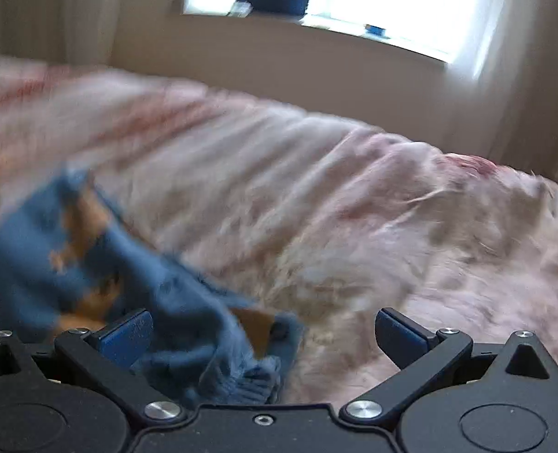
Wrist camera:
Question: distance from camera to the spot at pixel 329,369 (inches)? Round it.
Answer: The spot at pixel 329,369 sits about 7 in away.

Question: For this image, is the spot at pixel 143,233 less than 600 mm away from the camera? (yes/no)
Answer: yes

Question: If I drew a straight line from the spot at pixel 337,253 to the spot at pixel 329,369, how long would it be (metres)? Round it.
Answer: 0.09 m or so.

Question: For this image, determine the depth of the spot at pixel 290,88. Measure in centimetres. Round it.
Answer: Its depth is about 151 cm.

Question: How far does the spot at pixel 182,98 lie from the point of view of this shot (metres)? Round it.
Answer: The depth is 0.39 m.

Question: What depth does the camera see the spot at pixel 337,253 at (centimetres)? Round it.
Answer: Estimated at 24 cm.

